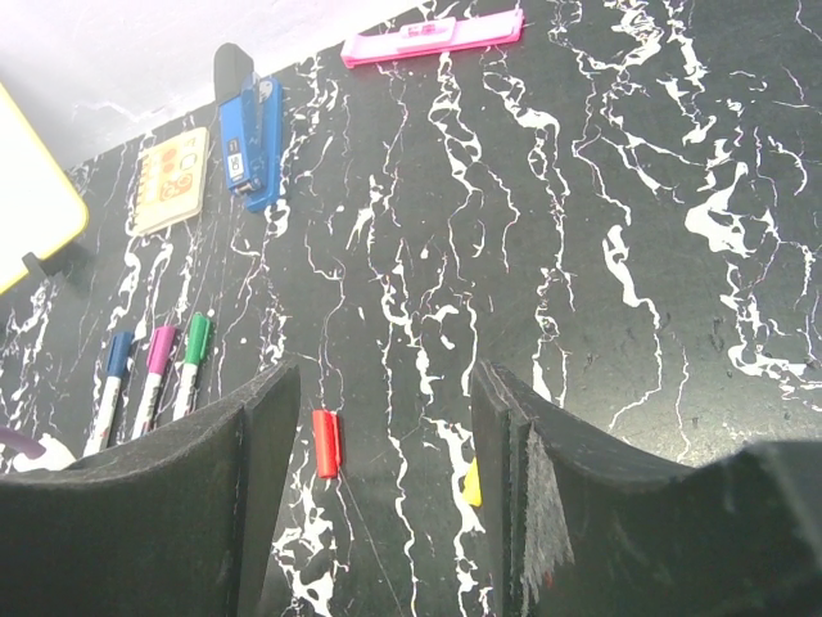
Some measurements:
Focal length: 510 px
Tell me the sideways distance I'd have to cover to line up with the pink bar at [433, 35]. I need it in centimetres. It's 3.2 cm right.
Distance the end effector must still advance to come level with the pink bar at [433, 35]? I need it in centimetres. 35.0 cm along the approach axis.
